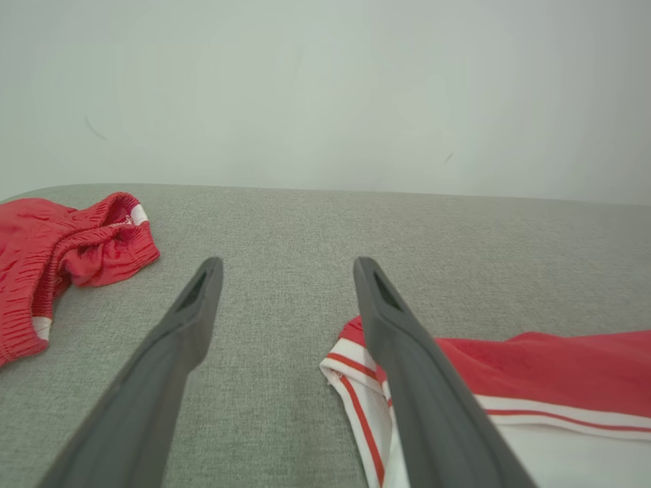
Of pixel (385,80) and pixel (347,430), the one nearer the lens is pixel (347,430).
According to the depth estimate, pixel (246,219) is 11.5 in from the camera.
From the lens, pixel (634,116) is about 22.3 in away.
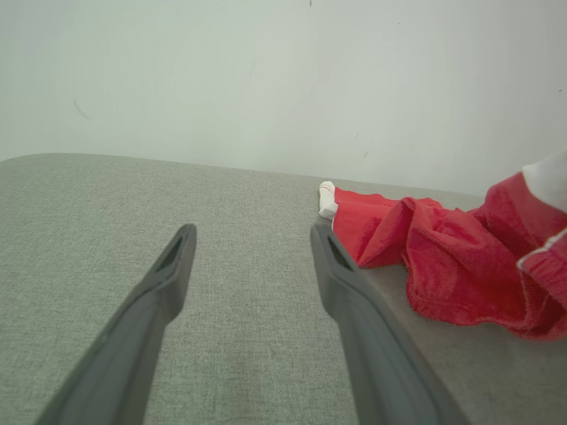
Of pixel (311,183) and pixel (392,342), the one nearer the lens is pixel (392,342).
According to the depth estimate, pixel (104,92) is 18.4 in from the camera.
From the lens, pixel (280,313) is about 7.8 in away.
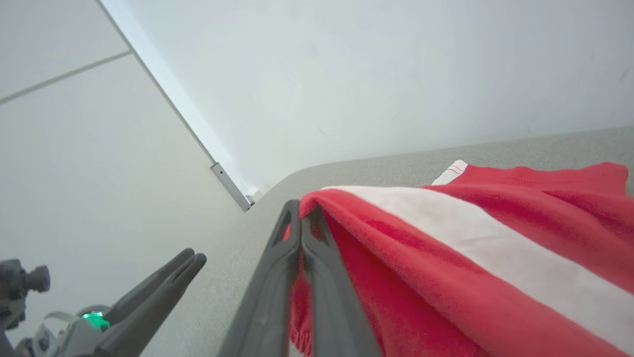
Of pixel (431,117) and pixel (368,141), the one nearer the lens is pixel (431,117).
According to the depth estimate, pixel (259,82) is 29.7 in from the camera.
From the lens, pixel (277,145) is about 35.2 in away.
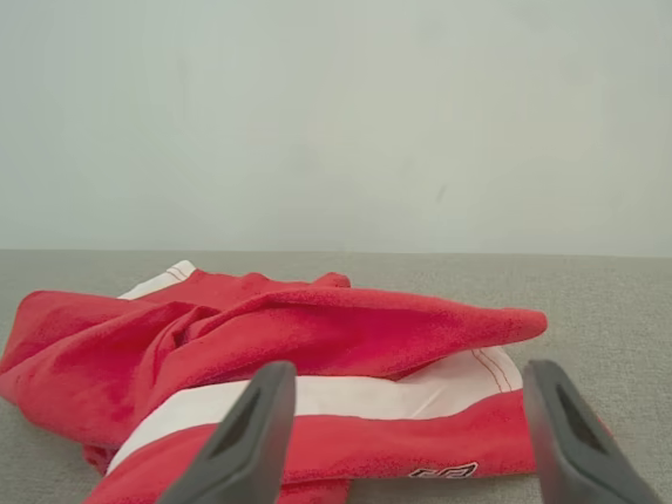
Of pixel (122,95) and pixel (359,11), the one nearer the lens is pixel (359,11).
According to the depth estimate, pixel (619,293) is 14.5 in from the camera.
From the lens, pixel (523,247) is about 23.6 in away.
